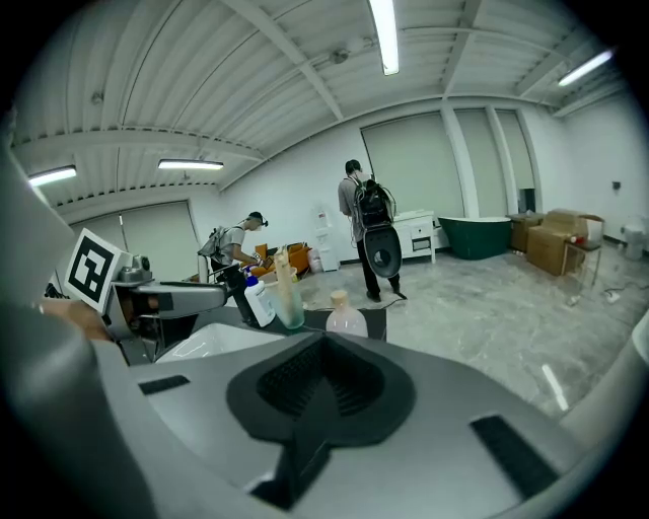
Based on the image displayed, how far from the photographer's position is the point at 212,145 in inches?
69.50

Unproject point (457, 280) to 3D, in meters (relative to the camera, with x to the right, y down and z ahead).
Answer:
(1.505, 0.255, 1.424)

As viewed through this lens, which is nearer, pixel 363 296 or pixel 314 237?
pixel 363 296

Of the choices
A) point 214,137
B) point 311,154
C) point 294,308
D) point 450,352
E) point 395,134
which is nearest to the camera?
point 294,308

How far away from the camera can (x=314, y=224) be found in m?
2.794

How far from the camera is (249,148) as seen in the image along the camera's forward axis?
2.451m

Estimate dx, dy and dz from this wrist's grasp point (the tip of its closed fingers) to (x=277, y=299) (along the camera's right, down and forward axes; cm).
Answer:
(-10.0, 3.8, 21.3)

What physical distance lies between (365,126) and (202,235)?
4289 mm

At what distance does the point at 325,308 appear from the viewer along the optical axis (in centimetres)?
170.3

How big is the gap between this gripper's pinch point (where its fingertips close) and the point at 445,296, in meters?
1.705

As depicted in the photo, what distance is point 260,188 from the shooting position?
320.0cm

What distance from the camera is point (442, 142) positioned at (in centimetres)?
182.0

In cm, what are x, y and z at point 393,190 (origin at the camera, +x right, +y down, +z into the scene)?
(117.3, -118.0, 239.7)

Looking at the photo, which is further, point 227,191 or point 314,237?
point 227,191

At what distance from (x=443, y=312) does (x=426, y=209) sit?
75.21 inches

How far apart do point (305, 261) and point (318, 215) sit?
938mm

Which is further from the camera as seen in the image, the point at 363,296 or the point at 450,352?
the point at 363,296

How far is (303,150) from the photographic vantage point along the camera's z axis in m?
2.612

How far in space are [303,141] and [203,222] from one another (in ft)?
10.122

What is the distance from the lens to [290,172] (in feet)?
9.351

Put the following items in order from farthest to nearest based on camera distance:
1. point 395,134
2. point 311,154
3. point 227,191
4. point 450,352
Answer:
point 227,191 > point 311,154 > point 395,134 > point 450,352

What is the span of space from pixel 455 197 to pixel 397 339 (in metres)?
2.548

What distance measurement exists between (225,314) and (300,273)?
2.578 metres

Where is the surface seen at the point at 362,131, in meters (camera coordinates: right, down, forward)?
(0.649, -2.274, 2.239)

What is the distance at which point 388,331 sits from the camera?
1.126 m

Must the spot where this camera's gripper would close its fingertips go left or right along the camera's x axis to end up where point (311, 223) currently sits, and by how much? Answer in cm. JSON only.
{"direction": "left", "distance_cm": 28.4}

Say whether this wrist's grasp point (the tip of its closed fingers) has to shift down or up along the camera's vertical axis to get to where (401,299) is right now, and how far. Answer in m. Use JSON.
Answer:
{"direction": "down", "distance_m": 0.383}
